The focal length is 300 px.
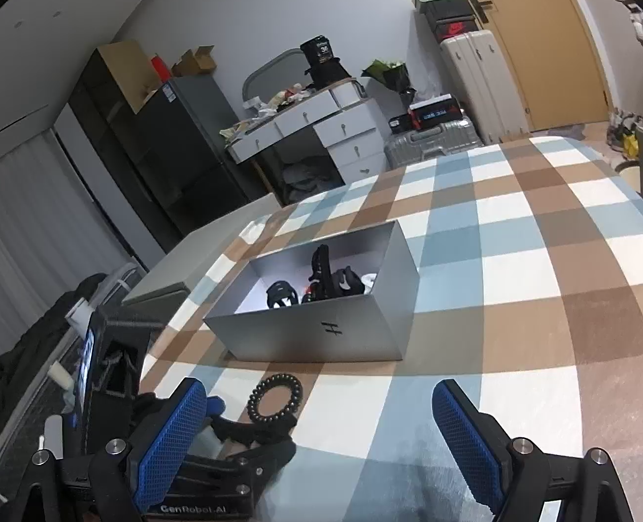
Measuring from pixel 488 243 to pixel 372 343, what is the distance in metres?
0.161

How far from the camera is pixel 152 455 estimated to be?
60 mm

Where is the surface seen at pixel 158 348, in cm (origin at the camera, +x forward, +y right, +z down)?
(42.5, -26.4, 13.5)

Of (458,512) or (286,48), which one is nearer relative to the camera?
(458,512)

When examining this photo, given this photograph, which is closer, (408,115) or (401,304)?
(401,304)

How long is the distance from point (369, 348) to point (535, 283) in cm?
14.2

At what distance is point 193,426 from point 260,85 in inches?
92.53

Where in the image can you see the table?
(533, 275)

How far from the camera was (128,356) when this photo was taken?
114 millimetres

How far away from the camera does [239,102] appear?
7.015 feet

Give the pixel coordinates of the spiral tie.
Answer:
(273,398)

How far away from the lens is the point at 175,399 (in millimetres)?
87

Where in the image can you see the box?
[312,334]

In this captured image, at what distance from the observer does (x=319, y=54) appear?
4.725 feet

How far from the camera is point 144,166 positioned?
222.6cm

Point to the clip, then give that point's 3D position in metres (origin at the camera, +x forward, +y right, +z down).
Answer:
[253,430], at (0.201, -0.052, 0.127)

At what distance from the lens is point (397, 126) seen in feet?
4.745

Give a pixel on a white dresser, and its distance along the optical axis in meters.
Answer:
(312, 121), 1.643 meters

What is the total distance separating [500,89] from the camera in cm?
117.3

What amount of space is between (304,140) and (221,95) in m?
0.806

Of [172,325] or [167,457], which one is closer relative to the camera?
[167,457]

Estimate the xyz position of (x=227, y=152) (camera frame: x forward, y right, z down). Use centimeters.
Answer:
(199.1, -65.4, -78.3)
